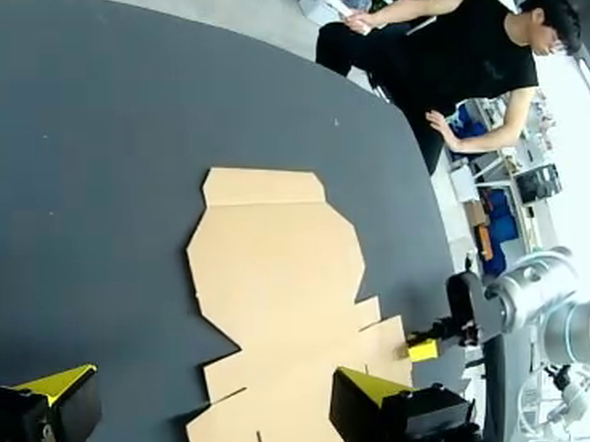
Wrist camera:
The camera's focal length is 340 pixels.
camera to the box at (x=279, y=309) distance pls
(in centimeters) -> 33.9 cm
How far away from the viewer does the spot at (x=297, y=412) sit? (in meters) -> 0.318 m
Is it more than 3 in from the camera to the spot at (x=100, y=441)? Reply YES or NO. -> YES
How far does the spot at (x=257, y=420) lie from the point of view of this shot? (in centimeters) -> 28.1 cm
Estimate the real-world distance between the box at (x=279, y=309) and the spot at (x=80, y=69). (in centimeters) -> 31.9 cm
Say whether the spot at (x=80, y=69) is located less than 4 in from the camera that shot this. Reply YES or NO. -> NO
